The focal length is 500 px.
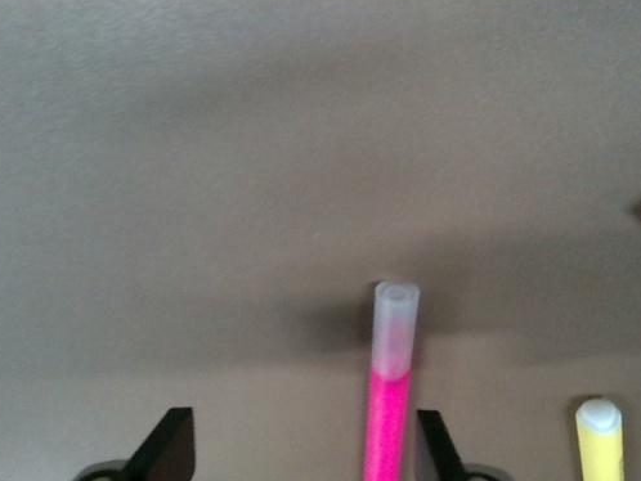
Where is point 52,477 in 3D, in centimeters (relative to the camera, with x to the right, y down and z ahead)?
(-15.7, 13.9, 28.8)

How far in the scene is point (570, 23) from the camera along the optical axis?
0.135m

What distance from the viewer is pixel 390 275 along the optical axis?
0.182 m

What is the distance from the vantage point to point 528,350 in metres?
0.187

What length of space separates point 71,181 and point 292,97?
9.2 centimetres

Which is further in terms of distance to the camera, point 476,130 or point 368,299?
point 368,299

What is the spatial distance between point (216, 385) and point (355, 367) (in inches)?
2.60

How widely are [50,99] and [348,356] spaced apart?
5.69 inches

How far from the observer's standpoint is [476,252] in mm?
172

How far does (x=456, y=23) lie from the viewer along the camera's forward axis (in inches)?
5.52

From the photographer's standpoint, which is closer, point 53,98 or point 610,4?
point 610,4

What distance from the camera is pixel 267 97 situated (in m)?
0.160

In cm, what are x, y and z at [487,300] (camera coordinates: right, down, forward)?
(6.1, 2.2, 18.0)

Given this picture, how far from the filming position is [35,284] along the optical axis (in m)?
0.216

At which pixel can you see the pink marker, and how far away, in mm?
(388, 412), 202 mm

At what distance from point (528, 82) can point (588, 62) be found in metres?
0.016

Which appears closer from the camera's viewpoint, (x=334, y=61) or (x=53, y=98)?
(x=334, y=61)

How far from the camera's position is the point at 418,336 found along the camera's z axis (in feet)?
0.636
